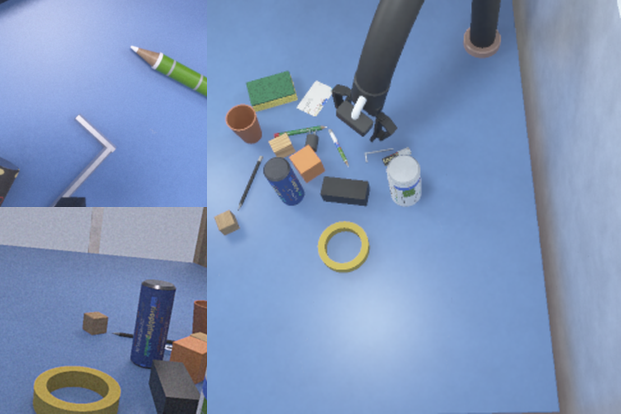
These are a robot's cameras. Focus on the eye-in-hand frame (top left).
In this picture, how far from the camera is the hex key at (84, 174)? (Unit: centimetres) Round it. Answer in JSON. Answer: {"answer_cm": 20}
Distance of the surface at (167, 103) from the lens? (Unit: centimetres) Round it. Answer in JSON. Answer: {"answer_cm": 21}
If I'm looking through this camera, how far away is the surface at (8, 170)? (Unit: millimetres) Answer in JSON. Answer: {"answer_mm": 186}
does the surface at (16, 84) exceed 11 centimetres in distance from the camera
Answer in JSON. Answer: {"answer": true}
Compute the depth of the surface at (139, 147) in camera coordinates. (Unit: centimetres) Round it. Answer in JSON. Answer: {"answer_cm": 21}
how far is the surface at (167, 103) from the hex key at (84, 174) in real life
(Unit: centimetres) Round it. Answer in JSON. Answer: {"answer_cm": 5}
